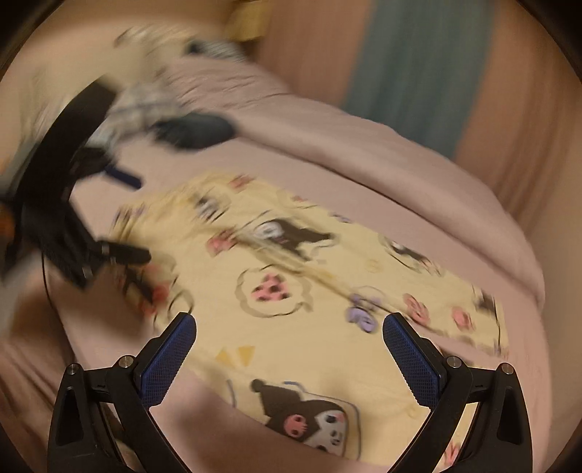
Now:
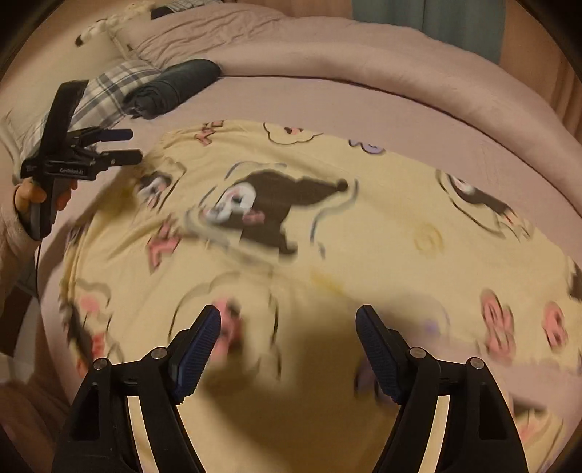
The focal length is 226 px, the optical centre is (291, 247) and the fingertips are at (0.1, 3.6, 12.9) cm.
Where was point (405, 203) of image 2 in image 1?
[360, 248]
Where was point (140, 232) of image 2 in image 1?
[197, 231]
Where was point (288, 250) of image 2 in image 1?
[305, 258]
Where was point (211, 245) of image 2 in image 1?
[262, 249]
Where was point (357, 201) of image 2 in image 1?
[336, 244]
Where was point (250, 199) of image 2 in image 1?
[280, 231]
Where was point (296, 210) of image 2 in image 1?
[306, 243]
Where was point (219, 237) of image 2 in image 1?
[267, 245]
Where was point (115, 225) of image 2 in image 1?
[171, 221]
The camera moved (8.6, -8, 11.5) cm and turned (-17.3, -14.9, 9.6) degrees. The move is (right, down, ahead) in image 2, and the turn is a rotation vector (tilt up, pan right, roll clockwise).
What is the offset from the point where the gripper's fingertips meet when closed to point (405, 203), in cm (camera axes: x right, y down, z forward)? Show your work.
Same point in image 1: (360, 248)
Lens distortion: too large to triangulate
Estimated depth ~ 16.1 cm
Right of the camera ~ 9.1 cm
Down from the camera ~ -3.5 cm
From the fingertips = (right, down, depth) - fingertips = (9.1, -3.5, 16.1) - (0.1, 3.6, 12.9) = (9.0, -7.1, 3.2) cm
Would closing now pinch that exact spot? no
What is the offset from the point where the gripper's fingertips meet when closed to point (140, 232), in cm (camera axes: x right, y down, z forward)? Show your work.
Same point in image 1: (197, 231)
Lens distortion: too large to triangulate
Estimated depth ~ 17.5 cm
Right of the camera ~ -14.0 cm
Down from the camera ~ -1.4 cm
From the fingertips = (right, down, depth) - fingertips = (-14.0, -1.4, 17.5) - (0.1, 3.6, 12.9) = (-14.1, -5.0, 4.6) cm
Would closing now pinch that exact spot? no
